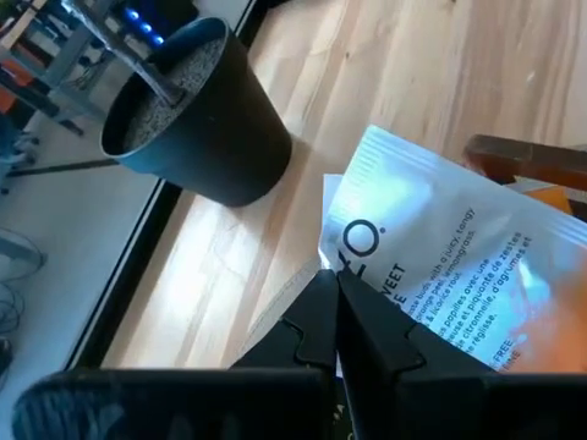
- Tell me the depth offset from the point at (339, 221) to the point at (237, 181). In centimeters, please. Format: JSON
- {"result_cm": 18.2}
- camera to the point at (31, 229) distance pls
In centimeters, please. Format: JSON
- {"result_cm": 303.7}
- I want to know how far the point at (339, 221) is from the point at (581, 124). In centimeters, please. Format: JSON
- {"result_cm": 16.2}
